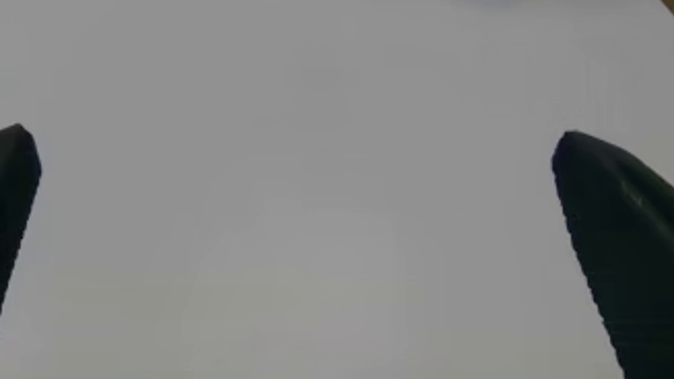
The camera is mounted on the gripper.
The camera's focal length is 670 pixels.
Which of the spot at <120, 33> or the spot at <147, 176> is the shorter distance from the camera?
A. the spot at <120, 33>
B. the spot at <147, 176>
B. the spot at <147, 176>
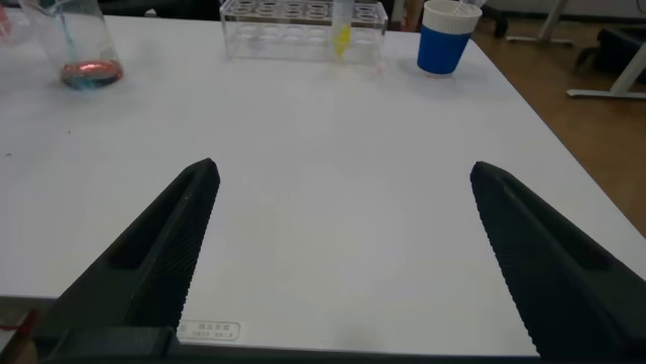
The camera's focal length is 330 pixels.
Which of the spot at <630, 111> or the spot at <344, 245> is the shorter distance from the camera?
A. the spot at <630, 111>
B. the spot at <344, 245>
B. the spot at <344, 245>
